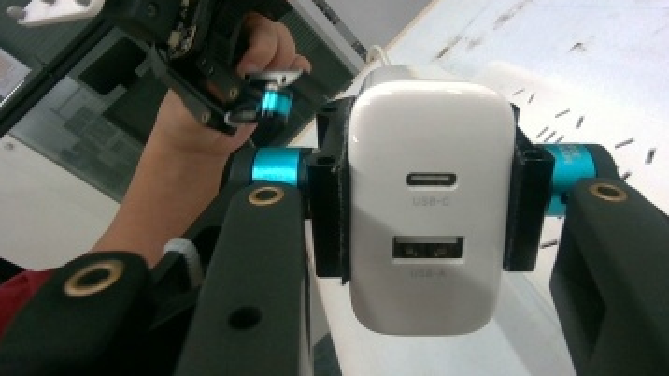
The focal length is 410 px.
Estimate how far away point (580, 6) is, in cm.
32.2
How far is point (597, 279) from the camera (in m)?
0.063
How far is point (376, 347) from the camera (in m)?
0.231
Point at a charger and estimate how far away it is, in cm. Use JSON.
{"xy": [432, 128], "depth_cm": 8.3}
